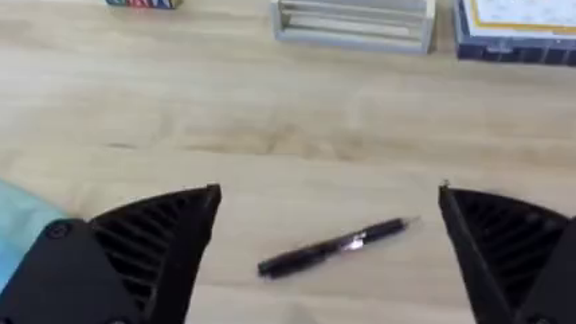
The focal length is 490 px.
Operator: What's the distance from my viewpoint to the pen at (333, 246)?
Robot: Close to 0.410 m.
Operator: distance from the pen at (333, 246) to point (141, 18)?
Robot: Around 0.402 m, point to point.
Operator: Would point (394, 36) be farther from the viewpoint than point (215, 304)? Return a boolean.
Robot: True
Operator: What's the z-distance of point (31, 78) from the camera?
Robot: Roughly 0.569 m from the viewpoint.
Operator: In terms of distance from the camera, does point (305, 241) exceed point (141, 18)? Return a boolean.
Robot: False
